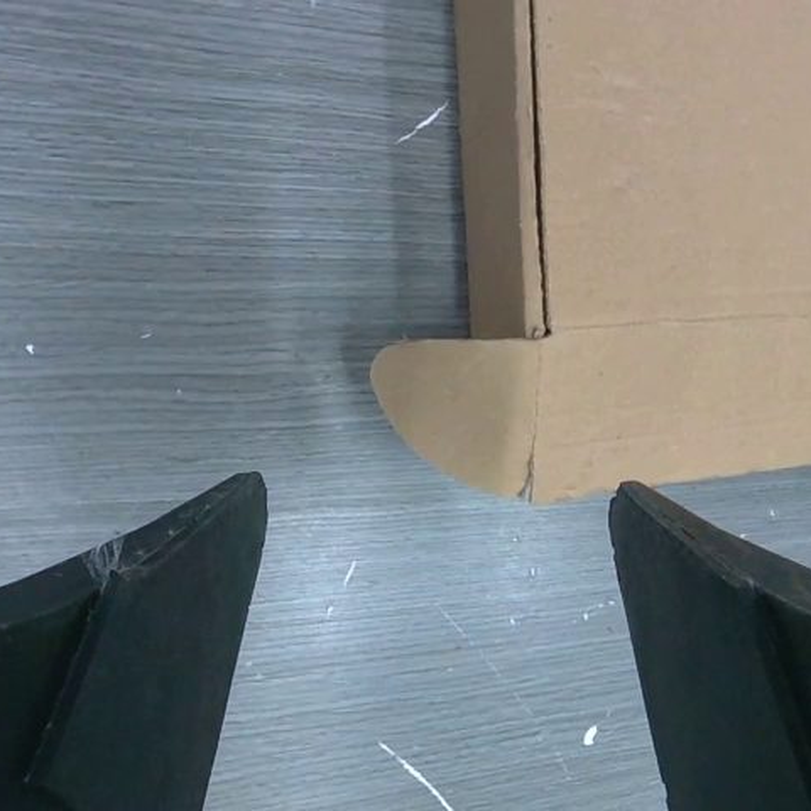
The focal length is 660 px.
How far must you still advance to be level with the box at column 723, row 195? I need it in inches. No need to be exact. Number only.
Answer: 4
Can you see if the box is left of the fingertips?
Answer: nope
